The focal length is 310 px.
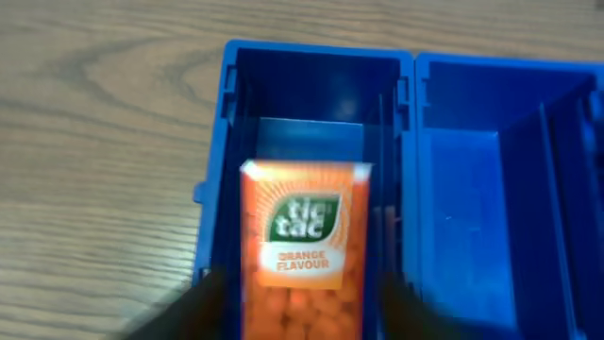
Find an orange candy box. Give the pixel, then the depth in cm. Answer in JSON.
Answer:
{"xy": [302, 250], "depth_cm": 8.3}

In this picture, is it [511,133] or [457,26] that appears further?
[457,26]

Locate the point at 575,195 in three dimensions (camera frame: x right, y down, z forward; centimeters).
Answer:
(15.0, 1.3, 16.2)

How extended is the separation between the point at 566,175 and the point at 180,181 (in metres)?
0.244

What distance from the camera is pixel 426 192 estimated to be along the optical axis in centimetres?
14.0

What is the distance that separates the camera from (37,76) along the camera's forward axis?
25.3 cm

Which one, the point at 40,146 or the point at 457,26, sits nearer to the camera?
the point at 40,146

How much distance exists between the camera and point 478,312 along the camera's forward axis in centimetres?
19.9

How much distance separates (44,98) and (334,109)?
23.5 cm

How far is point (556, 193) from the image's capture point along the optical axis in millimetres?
173

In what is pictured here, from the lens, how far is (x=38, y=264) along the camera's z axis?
214mm

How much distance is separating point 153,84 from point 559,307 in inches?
12.26

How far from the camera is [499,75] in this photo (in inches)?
6.48

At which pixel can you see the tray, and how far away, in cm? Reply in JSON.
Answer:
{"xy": [408, 142], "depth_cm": 14.7}

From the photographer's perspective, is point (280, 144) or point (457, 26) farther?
point (457, 26)

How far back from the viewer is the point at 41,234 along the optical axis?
219 millimetres

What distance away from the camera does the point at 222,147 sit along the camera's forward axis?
0.147 metres

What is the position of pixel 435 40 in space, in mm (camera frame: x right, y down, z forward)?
(118, -110, 257)

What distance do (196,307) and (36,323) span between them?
215mm
